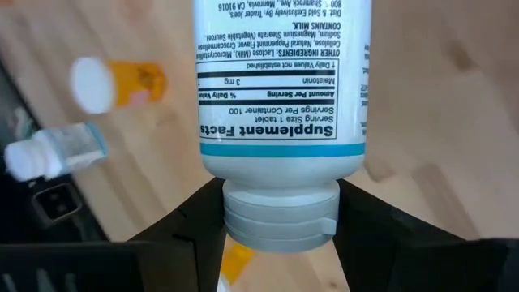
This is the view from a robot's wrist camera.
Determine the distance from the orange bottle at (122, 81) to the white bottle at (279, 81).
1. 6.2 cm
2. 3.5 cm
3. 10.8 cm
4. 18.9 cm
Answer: 4
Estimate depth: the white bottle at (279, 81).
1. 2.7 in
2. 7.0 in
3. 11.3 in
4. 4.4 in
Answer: 1
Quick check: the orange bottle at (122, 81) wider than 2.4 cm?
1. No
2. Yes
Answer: 2
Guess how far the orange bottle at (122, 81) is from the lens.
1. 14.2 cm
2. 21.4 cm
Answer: 2
